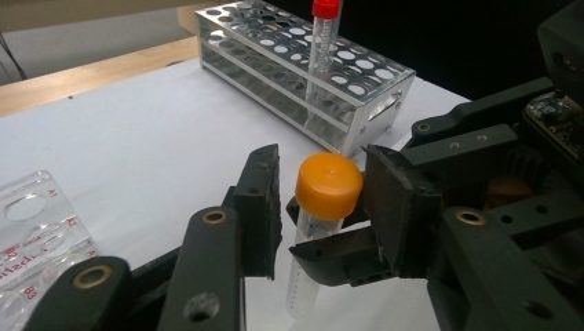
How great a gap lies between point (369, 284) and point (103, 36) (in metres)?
2.270

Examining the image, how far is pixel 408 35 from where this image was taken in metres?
0.941

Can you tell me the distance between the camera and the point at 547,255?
8.7 cm

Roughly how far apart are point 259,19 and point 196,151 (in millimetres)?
180

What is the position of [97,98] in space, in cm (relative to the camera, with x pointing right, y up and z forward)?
(-21.3, 7.3, 32.6)

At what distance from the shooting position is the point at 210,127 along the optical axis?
1.034 feet

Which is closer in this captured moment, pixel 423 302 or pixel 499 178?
pixel 499 178

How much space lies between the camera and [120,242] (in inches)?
8.36

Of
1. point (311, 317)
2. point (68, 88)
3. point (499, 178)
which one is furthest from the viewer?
point (68, 88)

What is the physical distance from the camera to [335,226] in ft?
0.340

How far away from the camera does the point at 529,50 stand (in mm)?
707

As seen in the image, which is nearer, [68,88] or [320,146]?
[320,146]

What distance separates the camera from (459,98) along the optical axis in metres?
0.430

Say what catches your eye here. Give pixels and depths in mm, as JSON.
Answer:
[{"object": "orange cap", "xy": [329, 185], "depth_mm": 90}]

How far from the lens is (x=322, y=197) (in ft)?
0.292

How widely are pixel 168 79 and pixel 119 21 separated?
7.193 feet

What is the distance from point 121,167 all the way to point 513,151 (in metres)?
0.277

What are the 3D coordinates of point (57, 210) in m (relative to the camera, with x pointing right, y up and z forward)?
(-0.117, -0.023, 0.148)
